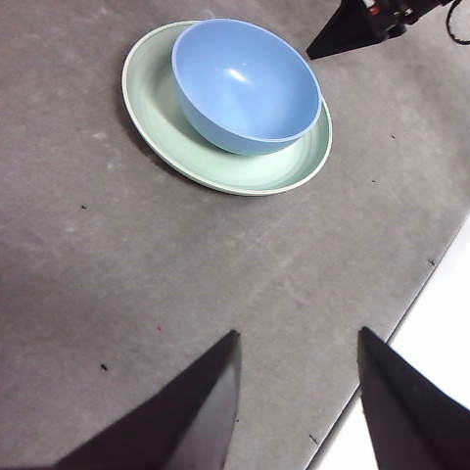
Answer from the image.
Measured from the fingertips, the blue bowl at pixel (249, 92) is 0.38 m away.
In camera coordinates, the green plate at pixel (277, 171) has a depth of 0.43 m.
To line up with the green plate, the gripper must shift left.
